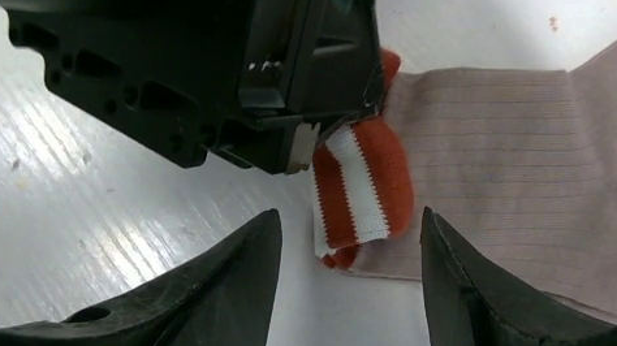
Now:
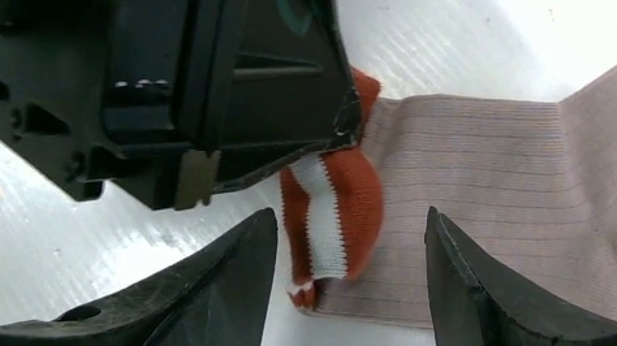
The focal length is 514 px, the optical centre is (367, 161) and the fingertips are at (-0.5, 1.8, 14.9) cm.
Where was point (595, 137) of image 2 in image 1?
[603, 102]
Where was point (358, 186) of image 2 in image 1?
[385, 153]
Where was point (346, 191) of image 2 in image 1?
[375, 158]
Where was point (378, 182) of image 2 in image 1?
[402, 149]
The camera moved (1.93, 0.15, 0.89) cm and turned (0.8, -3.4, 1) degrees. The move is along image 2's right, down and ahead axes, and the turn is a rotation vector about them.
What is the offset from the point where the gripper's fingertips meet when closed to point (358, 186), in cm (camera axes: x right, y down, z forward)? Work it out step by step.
Same point in image 1: (385, 153)
Lens distortion: small
Corrected for the turn = (385, 153) rotated by (-0.8, 3.4, -1) degrees = (416, 160)
Parallax in x = 416 - 358 = 58 px
Pixels from centre = 416 - 367 = 49 px
Depth = (focal length × move right - pixels from centre × move ahead) / parallax = (514 × 1.93 - 49 × 0.89) / 58 = (992.02 - 43.61) / 58 = 948.41 / 58 = 16.4 cm
Right of the camera = (x - centre x) × depth / focal length = (358 - 367) × 16.4 / 514 = -0.3 cm
Down from the camera = (y - centre y) × depth / focal length = (186 - 161) × 16.4 / 514 = 0.8 cm
From the fingertips = (right, down, depth) - fingertips = (-0.3, 0.8, 16.4) - (-0.5, 1.8, 14.9) = (0.2, -1.0, 1.5) cm
If I closed now, would that point be between the fingertips? no
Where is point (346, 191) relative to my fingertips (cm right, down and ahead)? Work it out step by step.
Same point in image 1: (375, 158)
Lens distortion: small
Corrected for the turn = (375, 158) rotated by (-0.8, 3.4, -1) degrees = (406, 165)
Parallax in x = 406 - 346 = 60 px
Pixels from centre = 406 - 367 = 39 px
Depth = (focal length × move right - pixels from centre × move ahead) / parallax = (514 × 1.93 - 39 × 0.89) / 60 = (992.02 - 34.71) / 60 = 957.31 / 60 = 16.0 cm
Right of the camera = (x - centre x) × depth / focal length = (346 - 367) × 16.0 / 514 = -0.7 cm
Down from the camera = (y - centre y) × depth / focal length = (191 - 161) × 16.0 / 514 = 0.9 cm
From the fingertips = (right, down, depth) - fingertips = (-0.7, 0.9, 16.0) - (-0.5, 1.8, 14.9) = (-0.2, -0.9, 1.1) cm
If I closed now, would that point be between the fingertips? maybe
